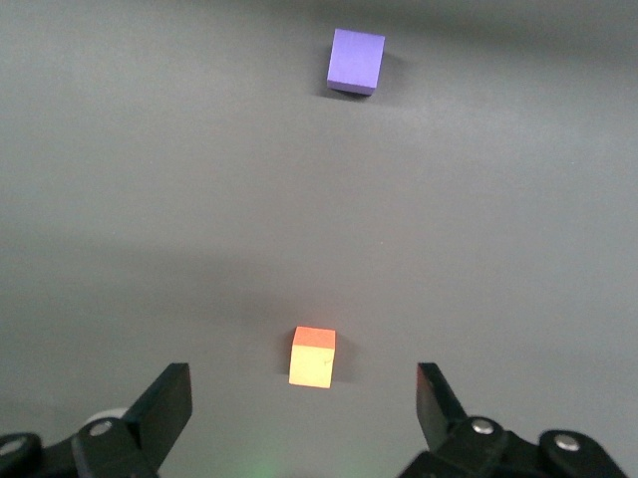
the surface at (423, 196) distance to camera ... 55.9 centimetres
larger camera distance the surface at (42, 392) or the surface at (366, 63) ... The surface at (42, 392)
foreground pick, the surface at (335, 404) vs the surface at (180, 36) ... The surface at (180, 36)
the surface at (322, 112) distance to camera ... 54.0 centimetres
